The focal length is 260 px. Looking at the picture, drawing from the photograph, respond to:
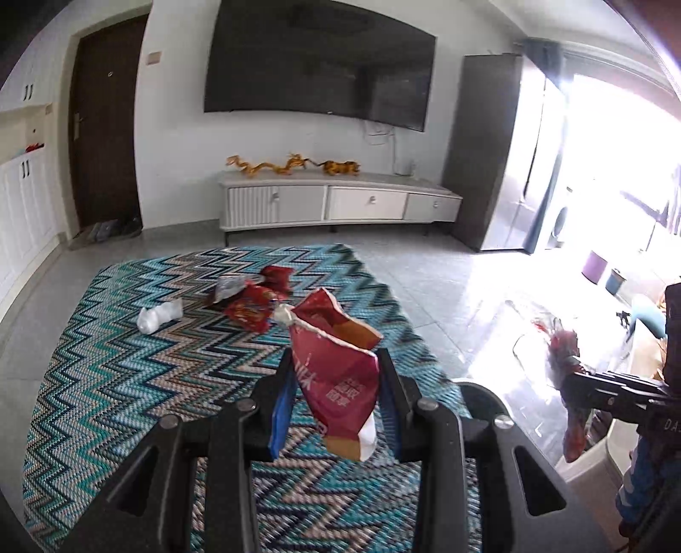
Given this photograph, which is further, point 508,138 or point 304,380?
point 508,138

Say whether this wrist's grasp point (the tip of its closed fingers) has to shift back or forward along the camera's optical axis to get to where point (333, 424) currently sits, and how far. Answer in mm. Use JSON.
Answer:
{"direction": "back", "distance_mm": 37}

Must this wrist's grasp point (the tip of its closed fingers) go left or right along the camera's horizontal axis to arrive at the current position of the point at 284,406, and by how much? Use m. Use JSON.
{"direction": "left", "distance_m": 0.018}

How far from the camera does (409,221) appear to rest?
1.883 metres

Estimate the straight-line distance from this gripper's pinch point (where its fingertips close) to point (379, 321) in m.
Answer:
0.264

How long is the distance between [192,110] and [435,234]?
2.063 metres

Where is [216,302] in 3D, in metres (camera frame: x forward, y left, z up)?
(0.364, 0.182, -0.024)

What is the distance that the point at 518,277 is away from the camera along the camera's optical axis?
1713 mm

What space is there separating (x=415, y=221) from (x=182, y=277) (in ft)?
5.904

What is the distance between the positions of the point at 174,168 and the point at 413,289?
63.68 inches

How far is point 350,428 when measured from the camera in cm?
9.2

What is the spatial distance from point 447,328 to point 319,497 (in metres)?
1.088

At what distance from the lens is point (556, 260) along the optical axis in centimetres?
236.5

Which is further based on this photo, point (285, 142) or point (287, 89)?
point (285, 142)

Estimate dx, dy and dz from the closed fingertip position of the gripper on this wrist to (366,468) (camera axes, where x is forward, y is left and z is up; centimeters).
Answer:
(7.6, -2.9, -14.0)

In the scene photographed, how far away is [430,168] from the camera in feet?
6.617

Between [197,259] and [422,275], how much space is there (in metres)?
1.303

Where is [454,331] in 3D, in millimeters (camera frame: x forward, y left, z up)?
(1112, -542, -209)

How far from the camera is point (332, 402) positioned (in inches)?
3.75

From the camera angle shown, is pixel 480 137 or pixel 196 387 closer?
pixel 196 387

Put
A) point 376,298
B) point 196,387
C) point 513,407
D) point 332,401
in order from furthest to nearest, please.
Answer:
point 513,407
point 376,298
point 196,387
point 332,401

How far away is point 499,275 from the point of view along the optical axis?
1.680 m

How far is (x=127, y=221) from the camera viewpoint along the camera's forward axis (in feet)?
5.078

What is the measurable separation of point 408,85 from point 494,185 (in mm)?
999

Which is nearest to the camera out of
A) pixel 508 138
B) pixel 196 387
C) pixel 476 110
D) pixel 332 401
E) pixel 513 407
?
pixel 332 401

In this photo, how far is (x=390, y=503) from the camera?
0.175m

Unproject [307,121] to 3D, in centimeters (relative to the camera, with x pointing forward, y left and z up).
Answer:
(144.3, 19.3, 106.3)
